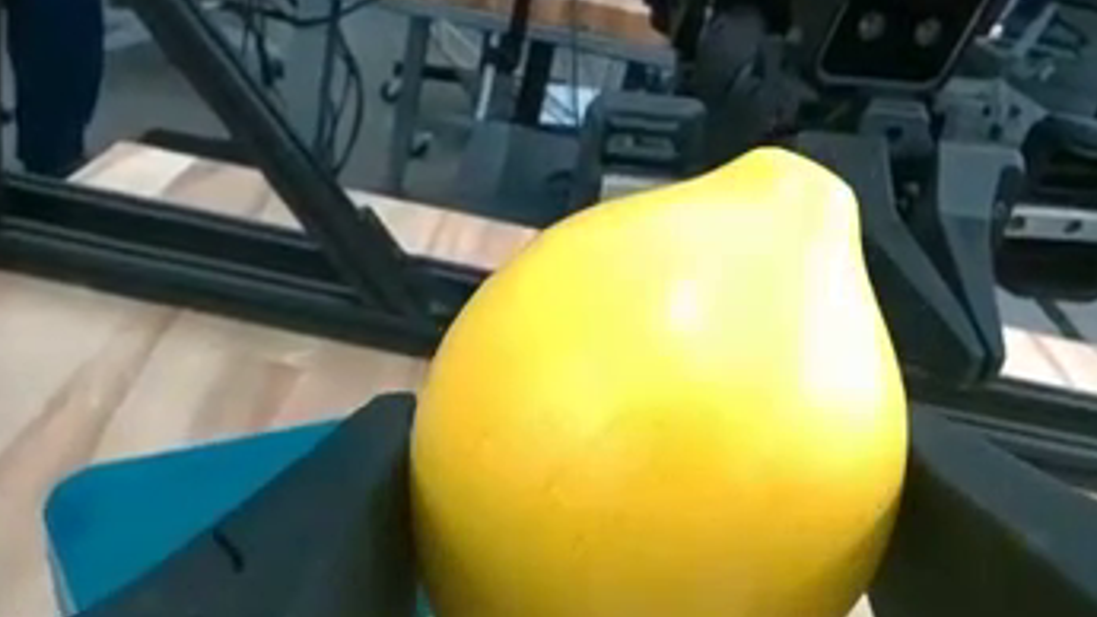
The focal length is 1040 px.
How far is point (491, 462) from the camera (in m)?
0.084
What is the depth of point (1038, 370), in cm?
63.0
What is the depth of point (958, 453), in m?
0.090
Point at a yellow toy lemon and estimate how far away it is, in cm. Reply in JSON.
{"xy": [666, 443], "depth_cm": 8.0}
